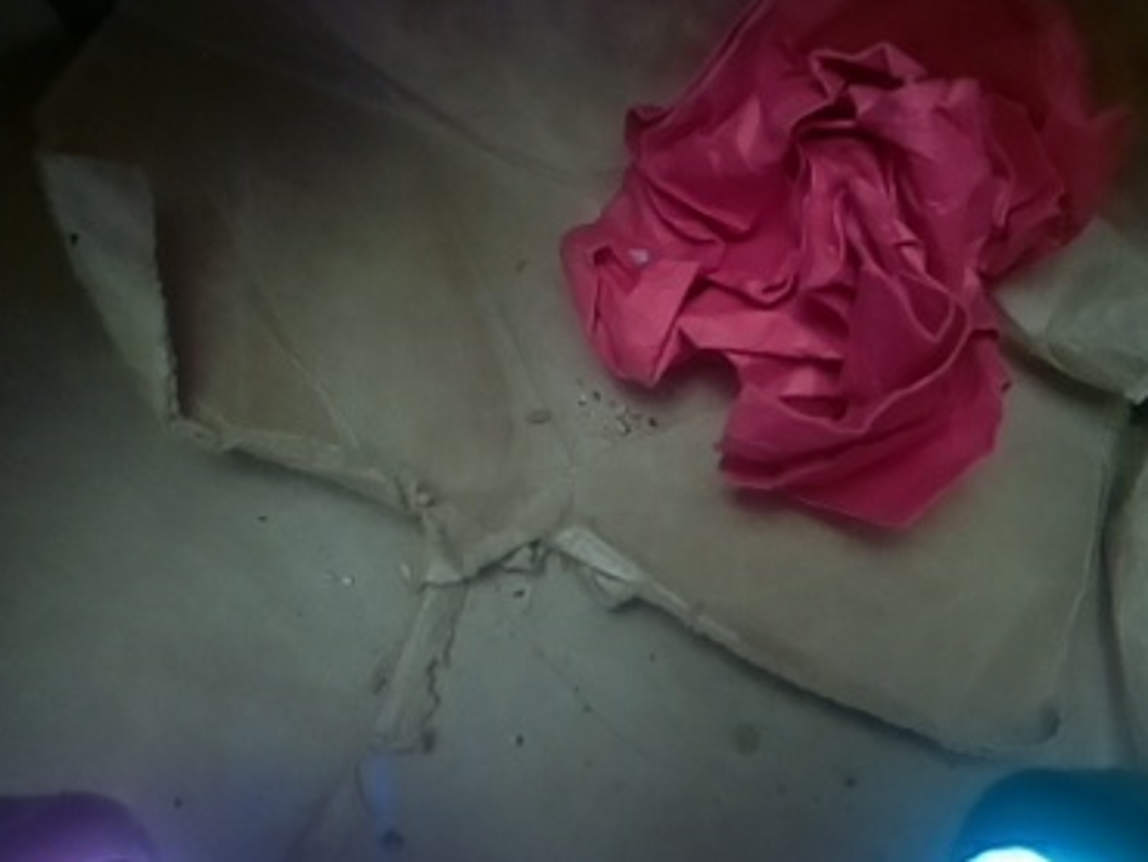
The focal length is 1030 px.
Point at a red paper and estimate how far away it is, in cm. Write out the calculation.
Location: (891, 141)
Opposite edges: (731, 367), (1063, 12)
Size in pixels = √((1063 - 731)² + (367 - 12)²) = 486 px
True size ≈ 5.4 cm
Depth = focal length × true size / size in pixels = 1030 × 5.4 / 486 = 11.4 cm
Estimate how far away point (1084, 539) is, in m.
0.148
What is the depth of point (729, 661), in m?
0.136
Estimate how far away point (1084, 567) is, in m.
0.146
